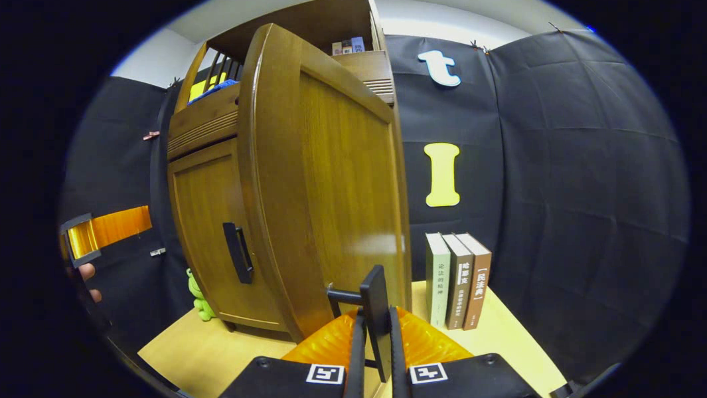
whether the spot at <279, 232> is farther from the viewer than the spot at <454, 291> no
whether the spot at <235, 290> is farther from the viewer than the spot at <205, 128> yes
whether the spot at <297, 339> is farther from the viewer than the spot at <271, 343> no
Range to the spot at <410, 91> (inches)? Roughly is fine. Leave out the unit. 34
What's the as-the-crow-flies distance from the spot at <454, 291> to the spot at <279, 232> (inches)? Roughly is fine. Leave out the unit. 20
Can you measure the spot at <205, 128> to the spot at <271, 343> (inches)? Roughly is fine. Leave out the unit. 27
